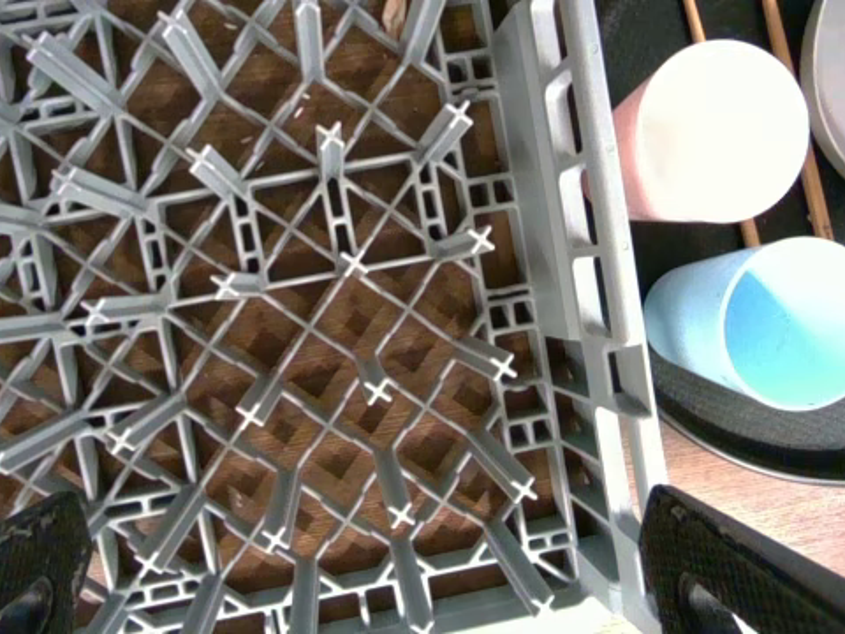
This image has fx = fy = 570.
Which side edge of the frame is the cup farthest from: right or left?
A: right
B: left
=> B
Is it true that the cup is anywhere but the right half of the image?
A: yes
B: no
=> B
